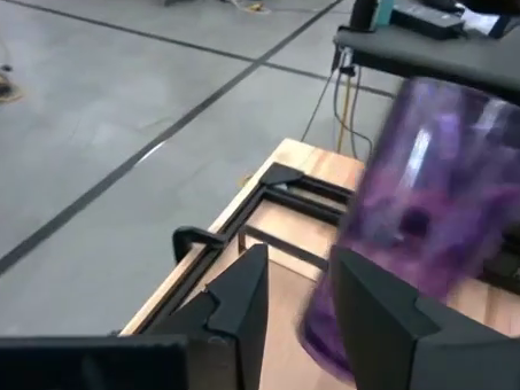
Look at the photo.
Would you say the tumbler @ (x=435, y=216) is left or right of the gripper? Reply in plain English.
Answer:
In this image, the tumbler @ (x=435, y=216) sits on the gripper's right.
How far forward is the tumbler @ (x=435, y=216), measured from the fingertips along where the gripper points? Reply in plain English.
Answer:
The approach-axis offset between the TCP and the tumbler @ (x=435, y=216) is 6.7cm.
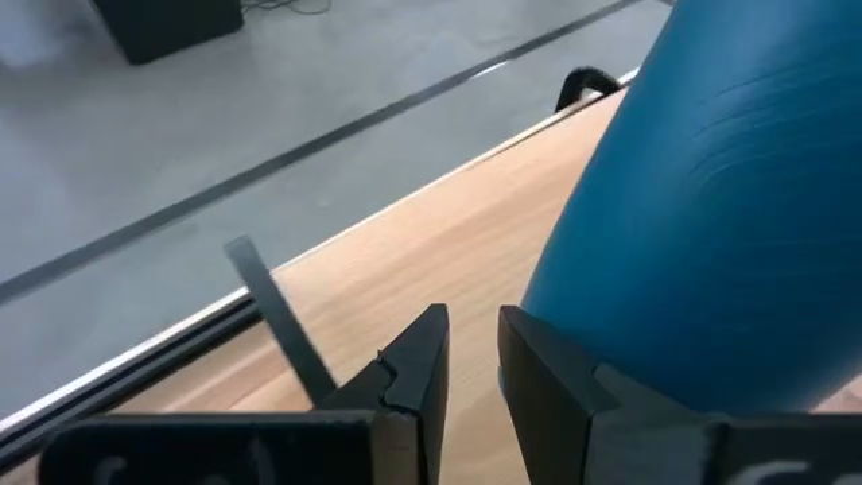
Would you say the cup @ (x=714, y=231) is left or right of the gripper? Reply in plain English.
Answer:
In this image, the cup @ (x=714, y=231) sits on the gripper's right.
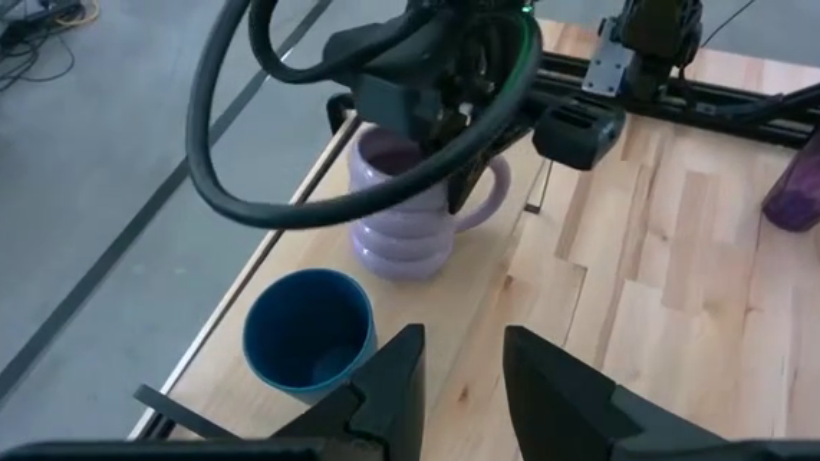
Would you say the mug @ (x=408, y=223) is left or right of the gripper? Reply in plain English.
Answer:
In this image, the mug @ (x=408, y=223) sits on the gripper's left.
